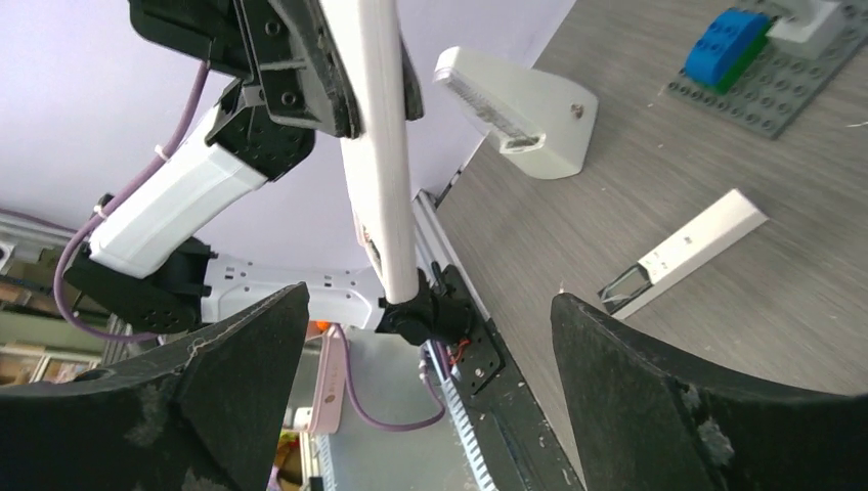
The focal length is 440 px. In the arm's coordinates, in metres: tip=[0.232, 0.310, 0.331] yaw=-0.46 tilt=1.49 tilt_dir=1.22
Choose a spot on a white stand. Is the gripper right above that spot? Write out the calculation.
White stand: at (534, 106)
Going straight down, the gripper lands at: (778, 413)
Offset right in the image ≈ -0.093 m
Offset up in the image ≈ 0.331 m
Image right, in the arm's axes = (cos(yaw), sin(yaw)) = (cos(-0.46), sin(-0.46)) = (0.896, -0.444)
Image up, in the arm's axes = (-sin(yaw), cos(yaw)) = (0.444, 0.896)
Move = offset right × image right + offset up × image up = -0.093 × (0.896, -0.444) + 0.331 × (0.444, 0.896) = (0.064, 0.338) m
New position = tip + move = (0.232, 0.310) + (0.064, 0.338) = (0.296, 0.648) m
Length of the move = √(0.064² + 0.338²) = 0.344 m
Lined up (within 0.02 m)? 0.344 ≥ 0.02, so no
